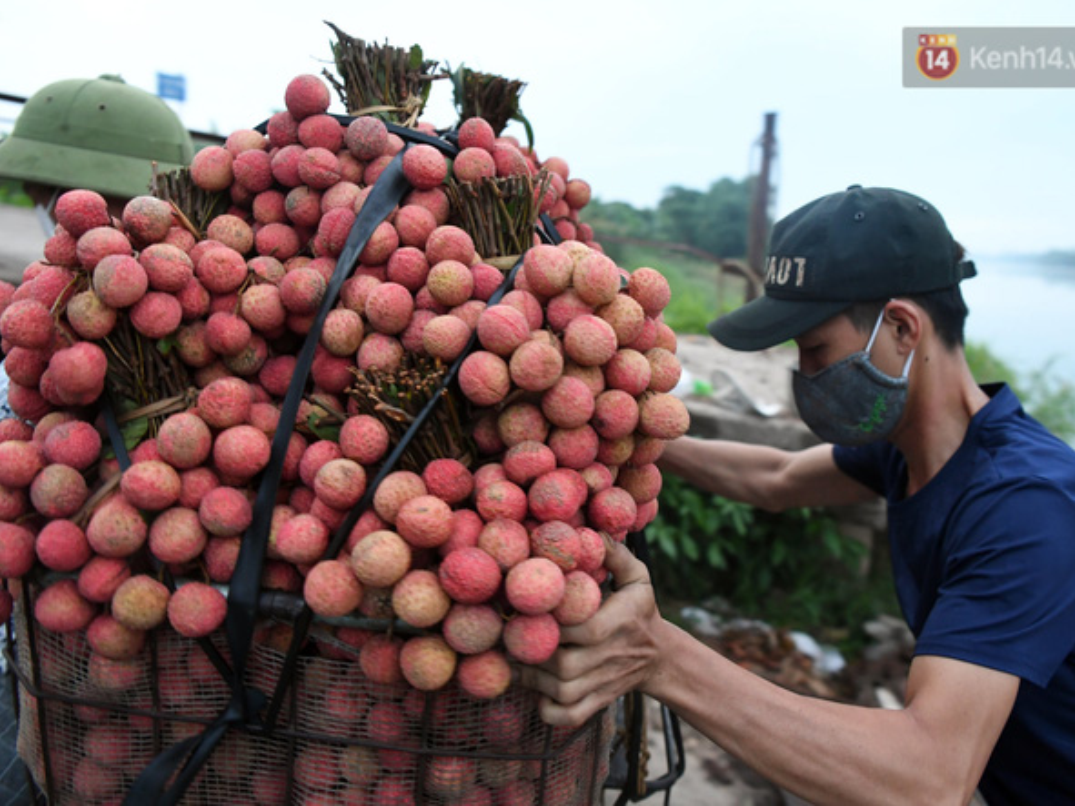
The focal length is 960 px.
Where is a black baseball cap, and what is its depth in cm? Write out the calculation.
Position in the image: (843, 264)
Opposite edges: (710, 324), (941, 219)
Apparent size = √((941 - 710)² + (324 - 219)²) = 254 px
Physical size ≈ 25.7 cm
Depth = focal length · physical size / apparent size = 960 · 25.7 / 254 = 97.1 cm
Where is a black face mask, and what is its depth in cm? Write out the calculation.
Position in the image: (852, 399)
Opposite edges: (799, 412), (908, 384)
Apparent size = √((908 - 799)² + (412 - 384)²) = 113 px
Physical size ≈ 11.4 cm
Depth = focal length · physical size / apparent size = 960 · 11.4 / 113 = 96.8 cm
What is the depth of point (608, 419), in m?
0.67
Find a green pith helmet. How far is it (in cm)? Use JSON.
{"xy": [91, 139], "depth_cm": 117.9}
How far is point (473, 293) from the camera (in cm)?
70.4
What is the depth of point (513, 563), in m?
0.62
